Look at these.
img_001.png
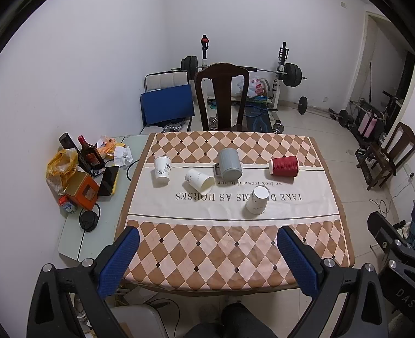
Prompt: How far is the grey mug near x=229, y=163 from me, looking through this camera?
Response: 606 millimeters

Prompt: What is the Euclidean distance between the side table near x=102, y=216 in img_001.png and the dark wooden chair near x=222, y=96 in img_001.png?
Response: 1137 millimeters

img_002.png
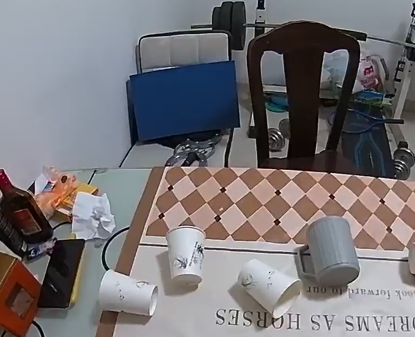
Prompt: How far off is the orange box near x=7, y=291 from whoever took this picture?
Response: 492 millimeters

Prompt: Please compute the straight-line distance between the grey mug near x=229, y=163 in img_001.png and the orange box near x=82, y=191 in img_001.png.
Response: 590 millimeters

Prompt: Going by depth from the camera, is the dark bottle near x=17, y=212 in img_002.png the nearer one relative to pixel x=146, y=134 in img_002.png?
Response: yep

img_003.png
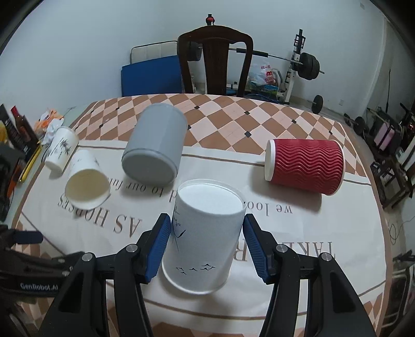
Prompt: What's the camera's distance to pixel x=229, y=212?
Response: 94 millimeters

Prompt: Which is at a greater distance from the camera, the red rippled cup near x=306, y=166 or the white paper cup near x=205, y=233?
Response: the red rippled cup

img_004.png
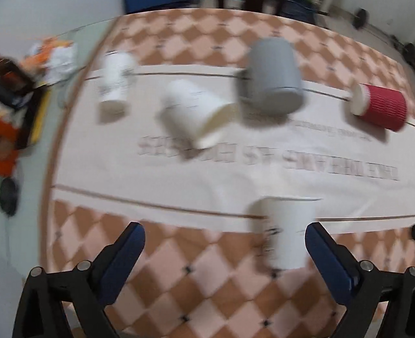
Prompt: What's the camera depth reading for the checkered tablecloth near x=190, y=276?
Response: 262 millimeters

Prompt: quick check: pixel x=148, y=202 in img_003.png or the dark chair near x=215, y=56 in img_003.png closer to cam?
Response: pixel x=148, y=202 in img_003.png

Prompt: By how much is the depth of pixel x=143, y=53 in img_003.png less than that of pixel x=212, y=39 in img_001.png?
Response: 889 millimeters

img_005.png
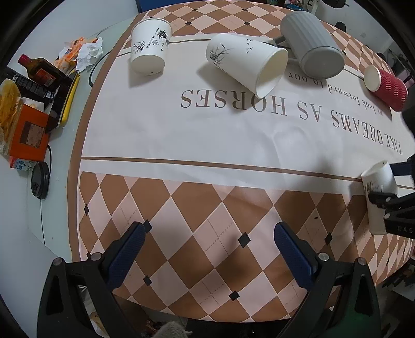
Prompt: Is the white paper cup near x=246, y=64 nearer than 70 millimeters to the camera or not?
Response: nope

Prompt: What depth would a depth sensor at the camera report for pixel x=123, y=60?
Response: 228 millimeters

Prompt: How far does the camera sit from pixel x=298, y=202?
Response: 173 millimeters

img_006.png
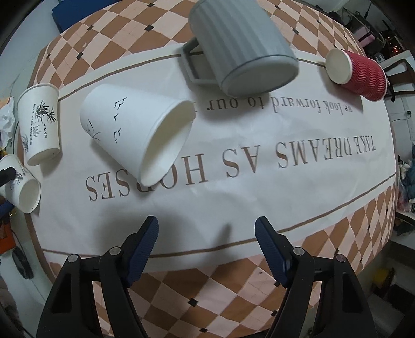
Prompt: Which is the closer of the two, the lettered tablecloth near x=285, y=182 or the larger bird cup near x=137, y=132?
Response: the larger bird cup

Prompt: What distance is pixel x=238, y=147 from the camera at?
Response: 157 millimeters

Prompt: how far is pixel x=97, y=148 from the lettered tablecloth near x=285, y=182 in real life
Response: 211 millimeters

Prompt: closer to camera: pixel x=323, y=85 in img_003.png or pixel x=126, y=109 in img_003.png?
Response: pixel x=126, y=109 in img_003.png

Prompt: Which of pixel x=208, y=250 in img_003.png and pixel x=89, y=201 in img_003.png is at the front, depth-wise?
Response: pixel x=208, y=250 in img_003.png

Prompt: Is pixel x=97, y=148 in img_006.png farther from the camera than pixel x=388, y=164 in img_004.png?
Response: nope

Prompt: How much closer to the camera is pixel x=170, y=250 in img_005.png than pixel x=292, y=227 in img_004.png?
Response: 35 millimeters

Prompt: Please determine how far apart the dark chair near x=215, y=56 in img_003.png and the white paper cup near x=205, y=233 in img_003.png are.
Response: 943 millimeters

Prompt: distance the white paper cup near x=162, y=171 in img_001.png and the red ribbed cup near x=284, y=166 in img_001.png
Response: 474 millimeters

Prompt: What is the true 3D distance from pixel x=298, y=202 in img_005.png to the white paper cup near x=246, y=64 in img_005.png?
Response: 171 millimeters

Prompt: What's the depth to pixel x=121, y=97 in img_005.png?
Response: 215 millimeters

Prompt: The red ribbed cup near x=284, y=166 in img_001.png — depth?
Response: 610 millimeters

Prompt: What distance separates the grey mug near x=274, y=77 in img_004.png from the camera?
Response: 244 millimeters

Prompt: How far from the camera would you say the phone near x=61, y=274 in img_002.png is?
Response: 601 millimeters

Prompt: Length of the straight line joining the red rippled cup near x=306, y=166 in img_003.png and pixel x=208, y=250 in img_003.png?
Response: 169 millimeters

